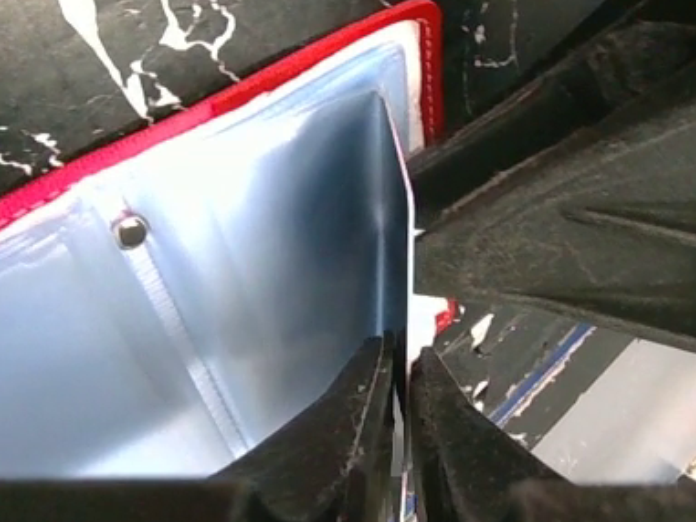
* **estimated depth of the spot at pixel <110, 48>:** 0.12 meters
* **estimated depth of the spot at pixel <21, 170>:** 0.12 meters
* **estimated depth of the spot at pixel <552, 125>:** 0.16 meters
